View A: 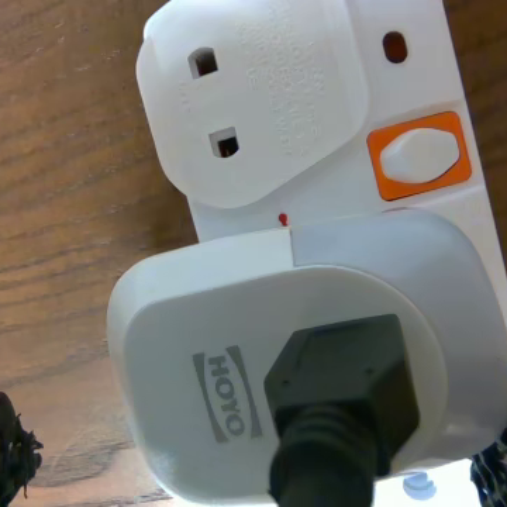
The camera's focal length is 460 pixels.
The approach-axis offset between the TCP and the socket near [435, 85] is 3.3 cm.
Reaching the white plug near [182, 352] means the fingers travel 0.6 cm to the left, 2.2 cm up and 0.7 cm back.
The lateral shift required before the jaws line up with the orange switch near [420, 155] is 4.4 cm to the right.
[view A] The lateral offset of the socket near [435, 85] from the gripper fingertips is 4.7 cm to the right.
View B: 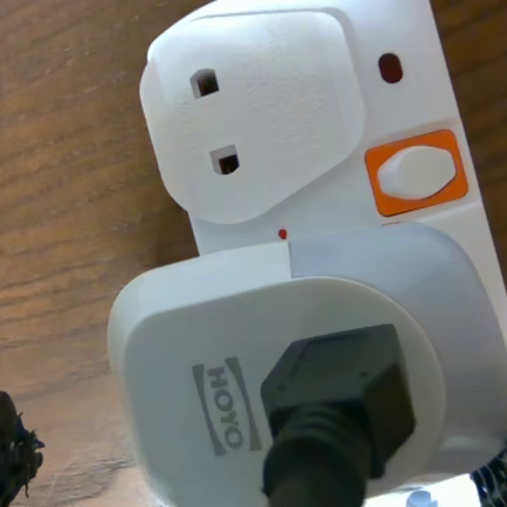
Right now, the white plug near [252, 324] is 3.0 cm from the gripper tips.
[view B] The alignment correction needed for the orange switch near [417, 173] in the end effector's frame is 4.4 cm to the right and 4.5 cm up.
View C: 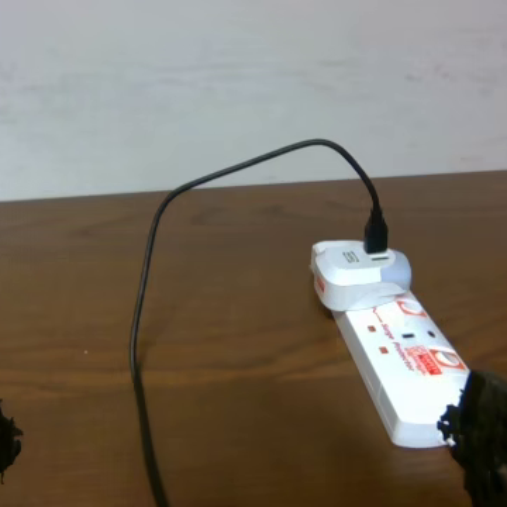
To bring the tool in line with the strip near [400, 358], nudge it right.
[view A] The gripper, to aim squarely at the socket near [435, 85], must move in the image up.
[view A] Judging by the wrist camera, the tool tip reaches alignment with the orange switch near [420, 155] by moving up.
